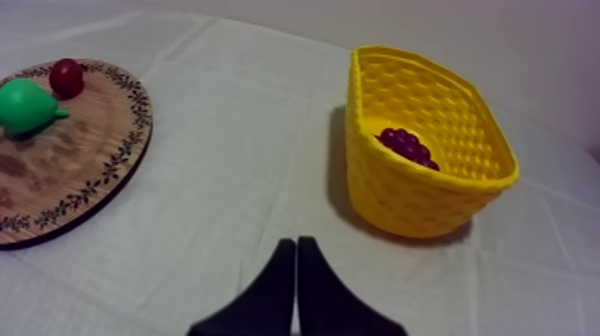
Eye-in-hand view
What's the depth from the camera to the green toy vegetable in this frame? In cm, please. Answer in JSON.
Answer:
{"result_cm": 27.7}
